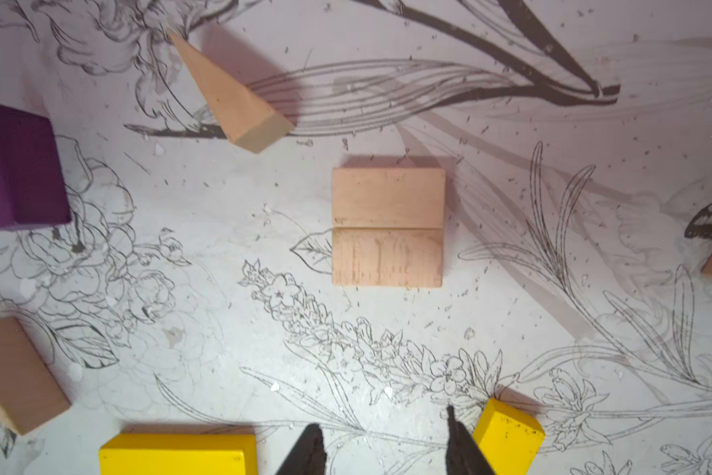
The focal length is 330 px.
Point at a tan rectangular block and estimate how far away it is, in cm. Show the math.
Location: (380, 197)
Endpoints: (332, 197), (444, 198)
Apparent span = √((444 − 332)² + (198 − 197)²) = 112 px
Real span ≈ 5.9 cm
Depth = focal length × real span / apparent span = 330 × 5.9 / 112 = 17.4 cm
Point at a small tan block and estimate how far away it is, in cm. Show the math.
Location: (377, 256)
Endpoints: (332, 257), (442, 258)
Apparent span = √((442 − 332)² + (258 − 257)²) = 110 px
Real span ≈ 5.9 cm
Depth = focal length × real span / apparent span = 330 × 5.9 / 110 = 17.7 cm
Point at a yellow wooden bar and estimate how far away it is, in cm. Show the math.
Location: (149, 465)
Endpoints: (100, 465), (256, 467)
Apparent span = √((256 − 100)² + (467 − 465)²) = 156 px
Real span ≈ 9.4 cm
Depth = focal length × real span / apparent span = 330 × 9.4 / 156 = 19.9 cm
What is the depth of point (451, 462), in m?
0.09
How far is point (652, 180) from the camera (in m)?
0.18
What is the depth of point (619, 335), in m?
0.19
